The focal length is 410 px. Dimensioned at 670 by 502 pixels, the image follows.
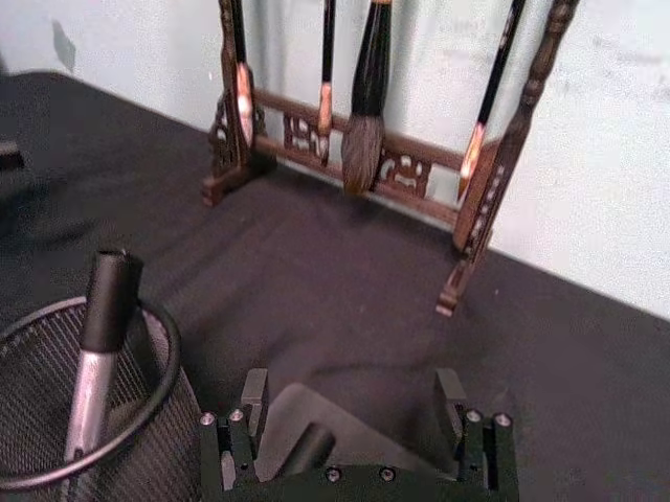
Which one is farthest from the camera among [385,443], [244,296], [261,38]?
[261,38]

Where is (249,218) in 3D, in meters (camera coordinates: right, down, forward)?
(-0.081, -0.033, 0.404)

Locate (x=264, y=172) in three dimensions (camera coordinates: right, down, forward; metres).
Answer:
(-0.076, -0.089, 0.460)

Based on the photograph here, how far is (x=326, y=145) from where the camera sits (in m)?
0.345

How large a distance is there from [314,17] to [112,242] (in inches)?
10.67

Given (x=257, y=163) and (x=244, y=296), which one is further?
(x=257, y=163)

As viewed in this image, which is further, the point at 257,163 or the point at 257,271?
the point at 257,163

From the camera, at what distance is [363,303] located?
0.327 meters

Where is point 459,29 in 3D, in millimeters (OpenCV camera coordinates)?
(93, -162, 299)

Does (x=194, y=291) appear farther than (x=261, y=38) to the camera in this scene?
No

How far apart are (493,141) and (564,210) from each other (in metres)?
0.099

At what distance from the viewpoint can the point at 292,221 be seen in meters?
0.402

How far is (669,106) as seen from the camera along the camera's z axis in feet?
0.832

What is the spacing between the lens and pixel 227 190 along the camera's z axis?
1.393 feet

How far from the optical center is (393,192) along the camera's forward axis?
1.118 feet

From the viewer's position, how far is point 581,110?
0.281 m

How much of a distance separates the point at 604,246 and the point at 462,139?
14.0cm

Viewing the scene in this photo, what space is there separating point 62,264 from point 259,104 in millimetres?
219

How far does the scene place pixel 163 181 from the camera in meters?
0.445

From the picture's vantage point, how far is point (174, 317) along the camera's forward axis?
1.017 feet

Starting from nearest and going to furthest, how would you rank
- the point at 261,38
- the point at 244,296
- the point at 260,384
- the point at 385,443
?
1. the point at 260,384
2. the point at 385,443
3. the point at 244,296
4. the point at 261,38

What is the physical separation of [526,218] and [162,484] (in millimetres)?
319
